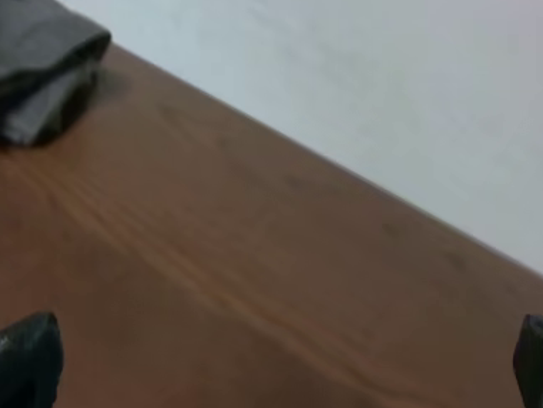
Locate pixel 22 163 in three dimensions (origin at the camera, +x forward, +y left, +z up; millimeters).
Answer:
(446, 238, 39)

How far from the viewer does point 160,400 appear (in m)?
0.312

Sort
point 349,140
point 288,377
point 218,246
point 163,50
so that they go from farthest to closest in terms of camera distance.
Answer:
point 163,50, point 349,140, point 218,246, point 288,377

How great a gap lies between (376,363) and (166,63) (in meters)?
0.540

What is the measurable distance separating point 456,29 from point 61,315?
1.689 feet

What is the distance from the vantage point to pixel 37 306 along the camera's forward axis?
1.098 ft

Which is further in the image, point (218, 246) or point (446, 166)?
point (446, 166)

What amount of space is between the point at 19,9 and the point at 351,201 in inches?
17.29

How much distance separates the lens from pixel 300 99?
0.655 m

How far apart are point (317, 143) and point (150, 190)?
282mm

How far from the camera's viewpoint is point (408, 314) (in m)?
0.464

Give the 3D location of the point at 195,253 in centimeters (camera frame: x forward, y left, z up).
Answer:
(43.2, 6.9, -4.5)

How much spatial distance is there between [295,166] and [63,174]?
292 mm

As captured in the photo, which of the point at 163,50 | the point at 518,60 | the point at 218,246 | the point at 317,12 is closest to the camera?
the point at 218,246

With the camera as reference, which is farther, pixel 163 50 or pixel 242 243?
pixel 163 50

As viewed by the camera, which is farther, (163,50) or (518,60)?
(163,50)

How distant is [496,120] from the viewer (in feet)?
1.853

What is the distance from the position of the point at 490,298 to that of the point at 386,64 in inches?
12.41

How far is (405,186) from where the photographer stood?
25.49 inches

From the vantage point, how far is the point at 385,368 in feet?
1.307

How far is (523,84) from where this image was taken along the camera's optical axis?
0.537m

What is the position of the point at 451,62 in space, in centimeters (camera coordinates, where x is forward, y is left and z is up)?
(55.8, -22.3, 17.6)

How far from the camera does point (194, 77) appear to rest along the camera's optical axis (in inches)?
27.90
